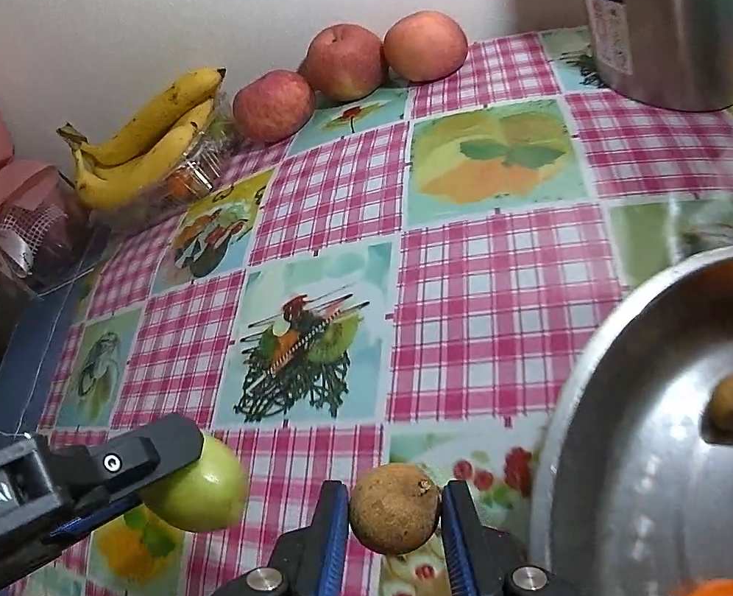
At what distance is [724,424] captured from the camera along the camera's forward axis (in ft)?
0.45

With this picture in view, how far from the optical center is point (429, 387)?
0.22 meters

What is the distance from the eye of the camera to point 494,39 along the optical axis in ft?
1.28

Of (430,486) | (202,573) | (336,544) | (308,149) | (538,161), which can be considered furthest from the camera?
(308,149)

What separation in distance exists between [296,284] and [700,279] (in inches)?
9.41

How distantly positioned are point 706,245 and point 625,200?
0.181ft

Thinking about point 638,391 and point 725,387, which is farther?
point 638,391

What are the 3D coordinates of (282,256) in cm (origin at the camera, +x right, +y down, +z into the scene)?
(-6.1, -3.1, 32.4)

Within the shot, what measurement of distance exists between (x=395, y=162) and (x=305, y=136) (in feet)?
0.45

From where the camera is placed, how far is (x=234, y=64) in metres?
0.45

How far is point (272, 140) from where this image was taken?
16.87 inches

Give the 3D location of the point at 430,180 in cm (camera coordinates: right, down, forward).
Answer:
(4.2, -8.0, 29.8)

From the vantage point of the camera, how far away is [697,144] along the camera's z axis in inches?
8.91

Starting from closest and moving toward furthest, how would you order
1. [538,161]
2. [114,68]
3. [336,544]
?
1. [336,544]
2. [538,161]
3. [114,68]

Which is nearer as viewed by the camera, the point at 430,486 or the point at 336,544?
the point at 336,544

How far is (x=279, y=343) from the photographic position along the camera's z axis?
0.28 meters

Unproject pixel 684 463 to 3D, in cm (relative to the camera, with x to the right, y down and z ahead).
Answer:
(13.4, 6.3, 14.6)

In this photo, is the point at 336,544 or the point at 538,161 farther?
the point at 538,161

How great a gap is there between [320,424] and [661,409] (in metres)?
0.17

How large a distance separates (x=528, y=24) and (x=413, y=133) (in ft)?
0.63

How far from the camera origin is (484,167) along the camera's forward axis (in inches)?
11.20

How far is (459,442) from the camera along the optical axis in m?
0.20

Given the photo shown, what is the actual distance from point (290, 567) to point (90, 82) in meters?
0.62
